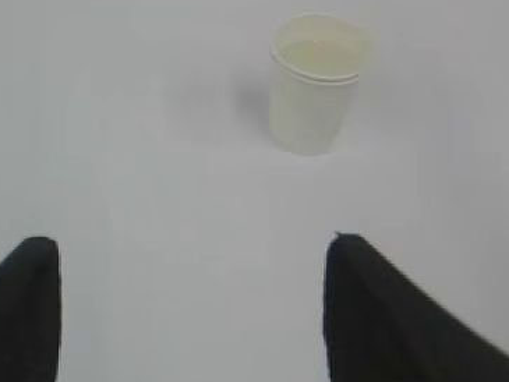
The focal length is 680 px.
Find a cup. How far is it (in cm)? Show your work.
Location: (315, 84)
Opposite edges: (283, 147), (332, 17)
Size in the image = sqrt((332 - 283)**2 + (147 - 17)**2) = 139 px
Actual size ~ 10.1 cm
Distance from the camera = focal length * actual size / size in the image = 680 * 10.1 / 139 = 49.4 cm
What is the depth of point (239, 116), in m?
0.531
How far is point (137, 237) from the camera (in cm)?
44.4
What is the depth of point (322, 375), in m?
0.382
